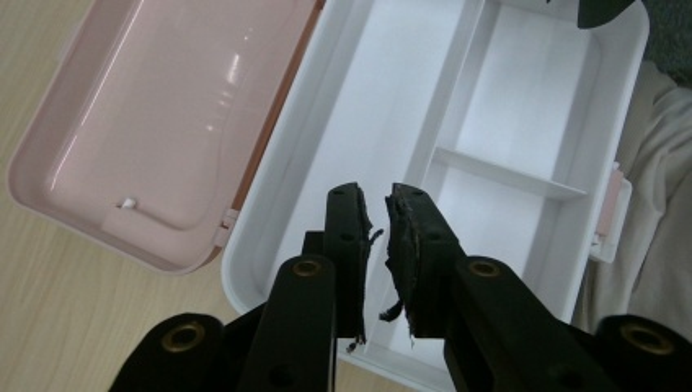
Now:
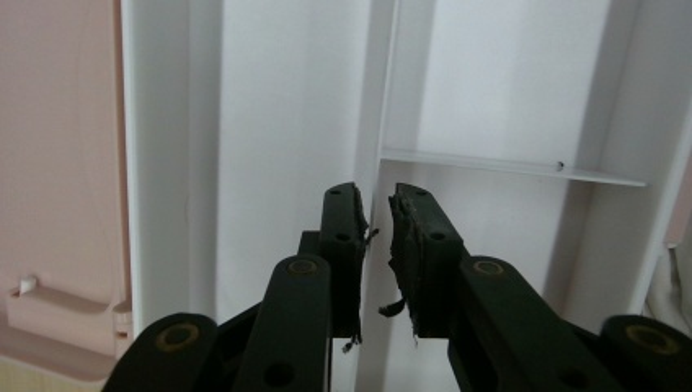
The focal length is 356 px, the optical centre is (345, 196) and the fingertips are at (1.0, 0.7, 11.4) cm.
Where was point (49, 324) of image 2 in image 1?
[137, 233]
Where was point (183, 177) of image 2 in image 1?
[291, 143]
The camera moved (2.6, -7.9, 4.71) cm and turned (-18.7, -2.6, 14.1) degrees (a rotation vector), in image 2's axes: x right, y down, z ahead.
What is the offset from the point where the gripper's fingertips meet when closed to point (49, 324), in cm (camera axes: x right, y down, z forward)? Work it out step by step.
In image 1: (137, 233)
Lens distortion: small
With the camera's turn undone = (137, 233) rotated by (18.7, 2.6, -14.1) degrees = (159, 164)
Disparity in y = 164 - 324 = -160 px
Pixels from centre = 164 - 196 = -32 px
Depth = (focal length * move down - pixels from centre * move ahead) / disparity = (356 * (-7.9) - (-32) * 4.71) / (-160) = (-2812.4 - (-150.72)) / (-160) = -2661.68 / (-160) = 16.6 cm
Right of the camera: about -14.0 cm
Down from the camera: about 6.0 cm
Offset = (right, down, depth) - fingertips = (-14.0, 6.0, 16.6) - (1.0, 0.7, 11.4) = (-15.0, 5.3, 5.2) cm
Would the fingertips close on that exact spot? no
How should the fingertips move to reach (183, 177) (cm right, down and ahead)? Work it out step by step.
In image 1: (291, 143)
Lens distortion: small
With the camera's turn undone = (291, 143) rotated by (18.7, 2.6, -14.1) degrees = (275, 31)
Disparity in y = 31 - 177 = -146 px
Pixels from centre = 31 - 196 = -165 px
Depth = (focal length * move down - pixels from centre * move ahead) / disparity = (356 * (-7.9) - (-165) * 4.71) / (-146) = (-2812.4 - (-777.15)) / (-146) = -2035.25 / (-146) = 13.9 cm
Right of the camera = (x - centre x) * depth / focal length = (183 - 345) * 13.9 / 356 = -6.3 cm
Down from the camera = (y - centre y) * depth / focal length = (177 - 196) * 13.9 / 356 = -0.7 cm
Offset = (right, down, depth) - fingertips = (-6.3, -0.7, 13.9) - (1.0, 0.7, 11.4) = (-7.3, -1.4, 2.5) cm
Would the fingertips close on that exact spot? no
